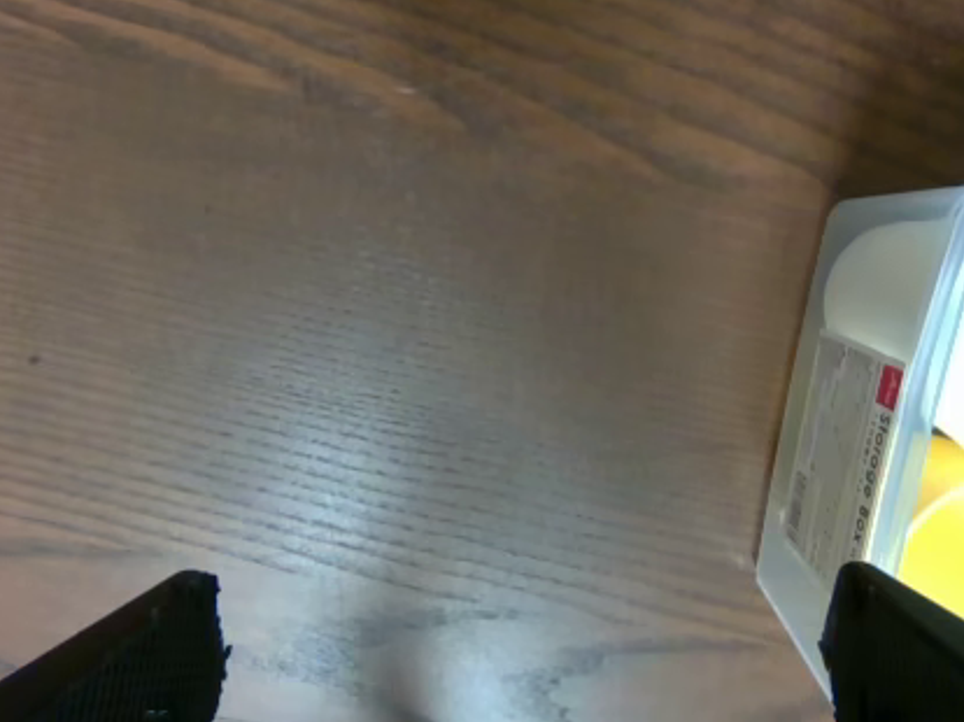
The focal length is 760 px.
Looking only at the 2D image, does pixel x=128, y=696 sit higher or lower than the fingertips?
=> lower
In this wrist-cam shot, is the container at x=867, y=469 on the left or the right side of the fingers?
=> right
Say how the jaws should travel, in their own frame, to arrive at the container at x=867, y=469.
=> right 10.7 cm, down 6.1 cm, forward 11.3 cm
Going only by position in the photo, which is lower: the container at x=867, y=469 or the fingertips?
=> the fingertips
